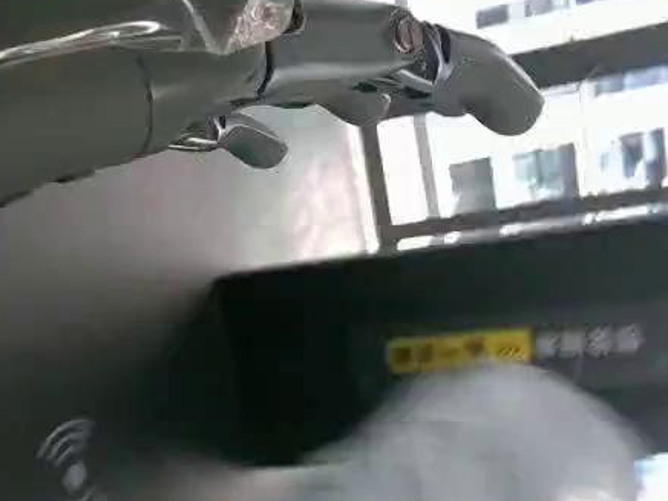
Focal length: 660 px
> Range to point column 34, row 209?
34.9 cm
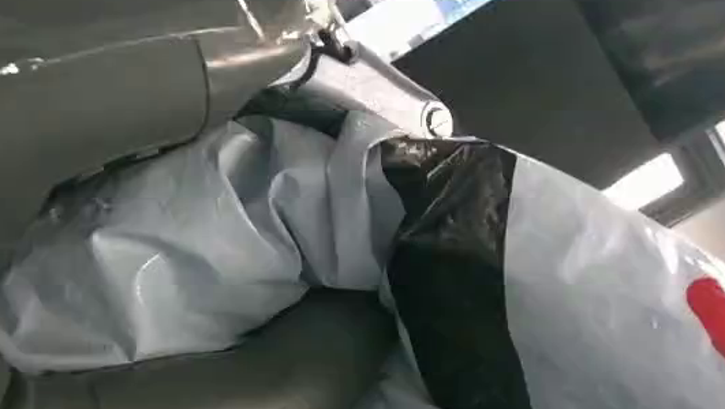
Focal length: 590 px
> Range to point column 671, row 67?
36.4 cm
